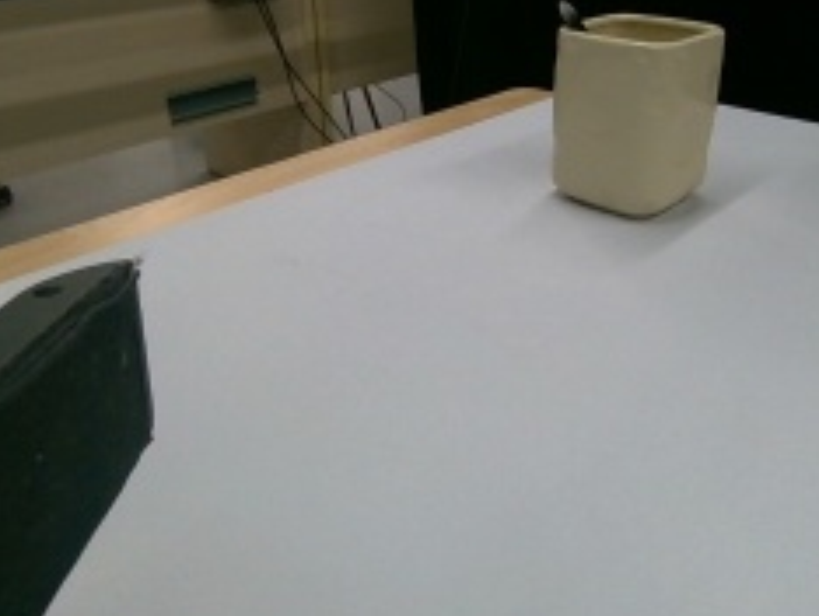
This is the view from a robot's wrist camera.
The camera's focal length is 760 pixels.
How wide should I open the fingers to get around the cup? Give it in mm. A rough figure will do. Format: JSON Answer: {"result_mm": 97}
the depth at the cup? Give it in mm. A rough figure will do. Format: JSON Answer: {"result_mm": 429}
